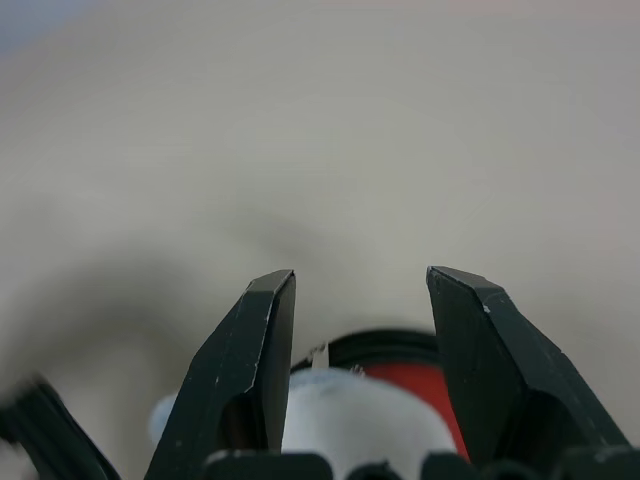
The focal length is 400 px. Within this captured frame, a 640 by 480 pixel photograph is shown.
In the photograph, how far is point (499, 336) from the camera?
6.6cm

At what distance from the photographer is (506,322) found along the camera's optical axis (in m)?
0.07

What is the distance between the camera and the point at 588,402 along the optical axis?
0.06 m

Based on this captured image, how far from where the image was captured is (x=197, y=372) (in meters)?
0.06

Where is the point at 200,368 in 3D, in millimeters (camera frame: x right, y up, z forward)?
(-19, -21, 64)

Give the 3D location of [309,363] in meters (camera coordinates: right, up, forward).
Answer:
(-0.003, -0.058, 0.185)

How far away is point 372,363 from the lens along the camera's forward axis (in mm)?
183

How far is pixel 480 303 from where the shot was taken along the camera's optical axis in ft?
0.24

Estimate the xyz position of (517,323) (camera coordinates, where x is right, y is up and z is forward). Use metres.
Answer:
(0.036, -0.015, 0.069)

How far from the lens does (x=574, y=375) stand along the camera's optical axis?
63 millimetres

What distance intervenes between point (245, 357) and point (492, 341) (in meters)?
0.04

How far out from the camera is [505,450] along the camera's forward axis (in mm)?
65

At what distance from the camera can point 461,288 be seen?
0.267 ft
